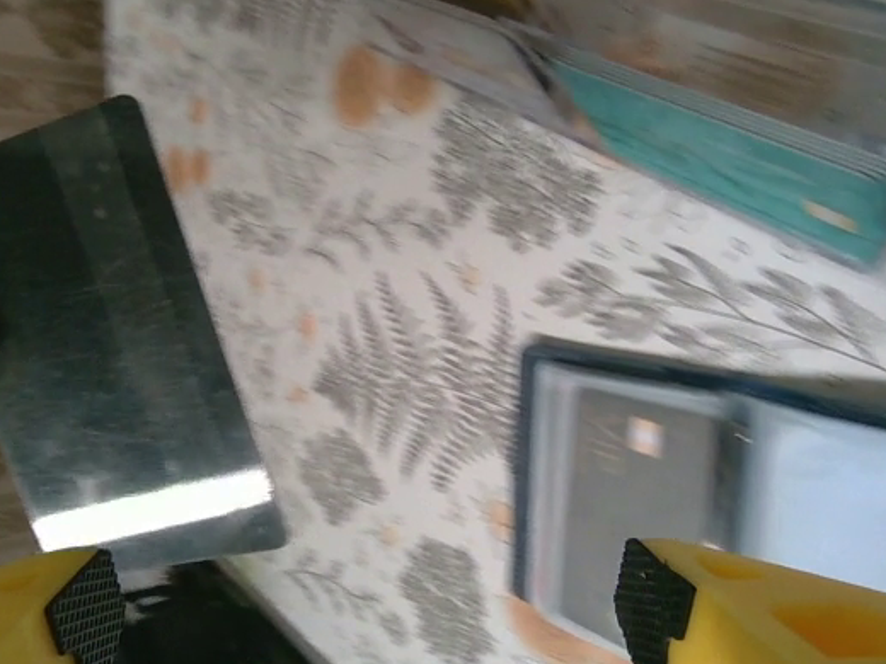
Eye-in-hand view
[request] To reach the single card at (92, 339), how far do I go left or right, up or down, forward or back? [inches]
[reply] left by 2.0, up by 0.7 and forward by 1.5
